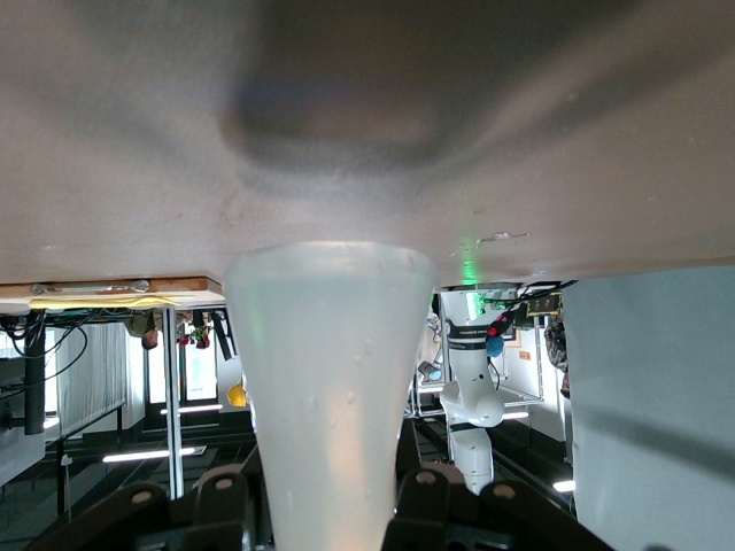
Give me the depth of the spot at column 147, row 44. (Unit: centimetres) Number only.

7.4

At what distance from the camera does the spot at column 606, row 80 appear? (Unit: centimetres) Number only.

9.7

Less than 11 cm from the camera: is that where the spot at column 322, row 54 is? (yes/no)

yes

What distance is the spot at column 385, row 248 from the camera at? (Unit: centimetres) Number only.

12.3

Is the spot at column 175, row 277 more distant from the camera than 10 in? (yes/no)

yes

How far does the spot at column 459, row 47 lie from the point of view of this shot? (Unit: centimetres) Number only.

8.2

